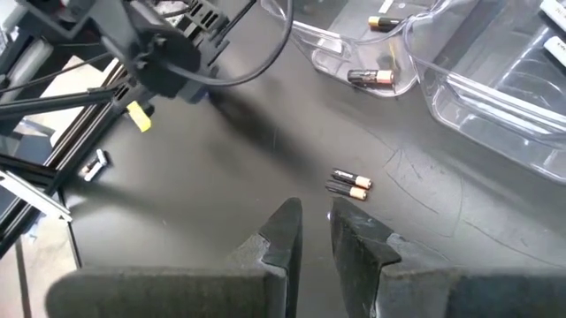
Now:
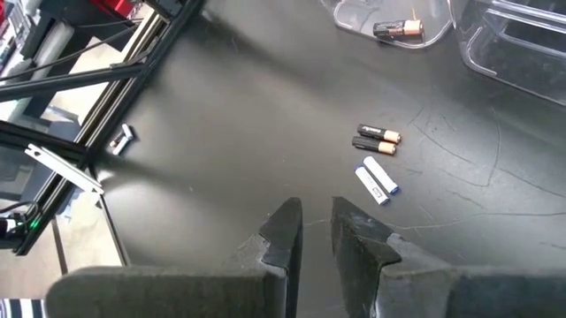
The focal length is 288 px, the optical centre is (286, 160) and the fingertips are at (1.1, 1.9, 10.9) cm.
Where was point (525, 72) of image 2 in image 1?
[483, 129]
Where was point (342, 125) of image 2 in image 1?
[316, 166]
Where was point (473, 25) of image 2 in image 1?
[435, 83]
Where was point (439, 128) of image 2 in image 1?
[408, 176]
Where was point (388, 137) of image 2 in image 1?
[359, 182]
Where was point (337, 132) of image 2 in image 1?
[311, 174]
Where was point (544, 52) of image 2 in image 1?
[494, 118]
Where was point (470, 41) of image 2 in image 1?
[434, 96]
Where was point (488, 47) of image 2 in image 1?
[450, 105]
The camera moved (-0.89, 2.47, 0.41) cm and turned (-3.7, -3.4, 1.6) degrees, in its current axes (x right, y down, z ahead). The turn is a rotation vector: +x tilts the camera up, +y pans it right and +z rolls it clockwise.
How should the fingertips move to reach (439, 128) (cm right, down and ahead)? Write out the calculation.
In image 1: (408, 176)
Lens distortion: small
With the camera's turn undone = (408, 176) rotated by (3.7, 3.4, -1.6) degrees = (429, 154)
Parallax in y = 154 − 128 = 26 px
Pixels from centre = 154 − 160 = -6 px
Depth = (focal length × move down − pixels from centre × move ahead) / parallax = (288 × 2.47 − (-6) × 0.41) / 26 = (711.36 − (-2.46)) / 26 = 713.82 / 26 = 27.5 cm
Right of the camera ≈ 14.8 cm
Down from the camera ≈ -3.1 cm
Offset = (right, down, depth) − fingertips = (14.8, -3.1, 27.5) − (1.1, 1.9, 10.9) = (13.7, -5.0, 16.6) cm
If I closed now, would that point be between the fingertips? no
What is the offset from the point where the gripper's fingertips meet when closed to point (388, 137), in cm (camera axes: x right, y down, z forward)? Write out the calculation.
In image 1: (359, 182)
Lens distortion: small
With the camera's turn undone = (359, 182) rotated by (3.7, 3.4, -1.6) degrees = (378, 161)
Parallax in y = 161 − 137 = 24 px
Pixels from centre = 161 − 160 = 1 px
Depth = (focal length × move down − pixels from centre × move ahead) / parallax = (288 × 2.47 − 1 × 0.41) / 24 = (711.36 − 0.41) / 24 = 710.95 / 24 = 29.6 cm
Right of the camera = (x − centre x) × depth / focal length = (388 − 286) × 29.6 / 288 = 10.5 cm
Down from the camera = (y − centre y) × depth / focal length = (137 − 160) × 29.6 / 288 = -2.4 cm
Offset = (right, down, depth) − fingertips = (10.5, -2.4, 29.6) − (1.1, 1.9, 10.9) = (9.4, -4.3, 18.7) cm
If I closed now, would that point be between the fingertips? no
